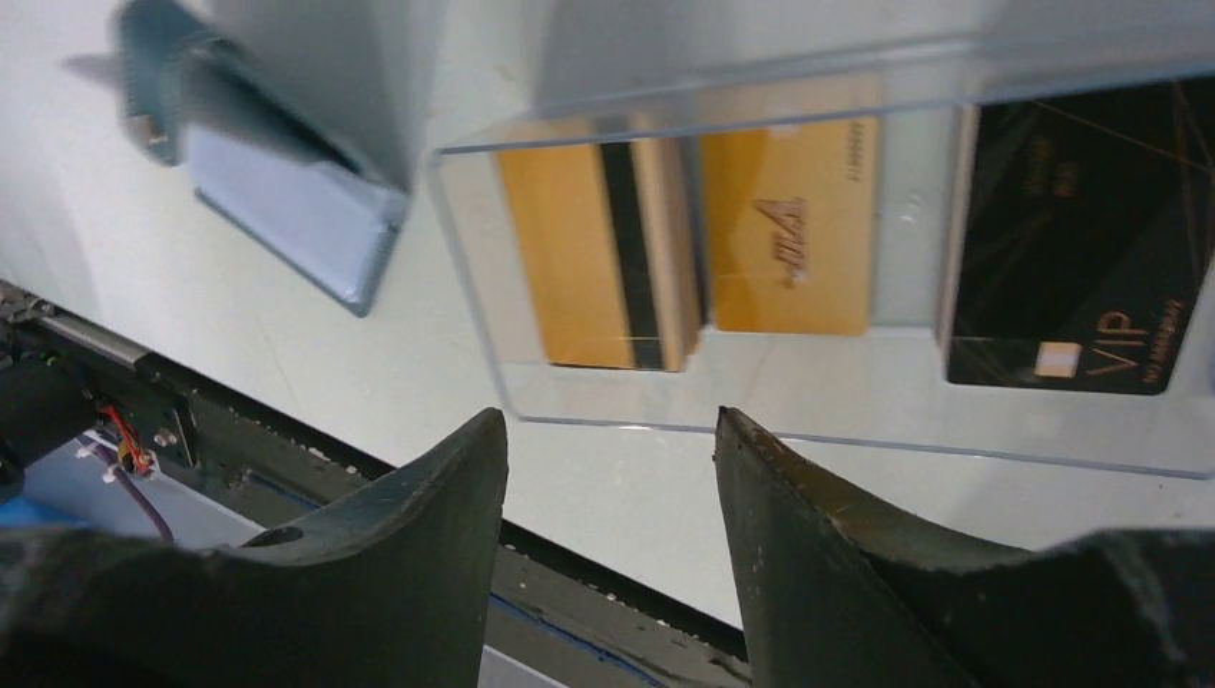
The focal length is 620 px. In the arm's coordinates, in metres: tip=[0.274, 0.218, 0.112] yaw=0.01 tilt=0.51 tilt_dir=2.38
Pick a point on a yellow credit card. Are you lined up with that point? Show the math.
Yellow credit card: pixel (791, 175)
Where the gripper would land: (691, 295)
Error right in the picture ≈ 0.024 m
Error up in the picture ≈ 0.038 m
Picture right, in the arm's axes = (cos(yaw), sin(yaw)) = (cos(0.01), sin(0.01)) = (1.000, 0.010)
Picture up, in the arm's axes = (-sin(yaw), cos(yaw)) = (-0.010, 1.000)
Move = error right × picture right + error up × picture up = 0.024 × (1.000, 0.010) + 0.038 × (-0.010, 1.000) = (0.024, 0.038) m
Goal = tip + move = (0.274, 0.218) + (0.024, 0.038) = (0.298, 0.256) m
Length of the move = √(0.024² + 0.038²) = 0.045 m
Lined up (within 0.02 m)? 0.045 ≥ 0.02, so no
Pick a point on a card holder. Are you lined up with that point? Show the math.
Card holder: pixel (288, 182)
Where the gripper would land: (691, 295)
Error right in the picture ≈ -0.185 m
Error up in the picture ≈ 0.016 m
Picture right, in the arm's axes = (cos(yaw), sin(yaw)) = (cos(0.01), sin(0.01)) = (1.000, 0.010)
Picture up, in the arm's axes = (-sin(yaw), cos(yaw)) = (-0.010, 1.000)
Move = error right × picture right + error up × picture up = -0.185 × (1.000, 0.010) + 0.016 × (-0.010, 1.000) = (-0.185, 0.014) m
Goal = tip + move = (0.274, 0.218) + (-0.185, 0.014) = (0.089, 0.232) m
Length of the move = √((-0.185)² + 0.014²) = 0.186 m
Lined up (within 0.02 m)? 0.186 ≥ 0.02, so no
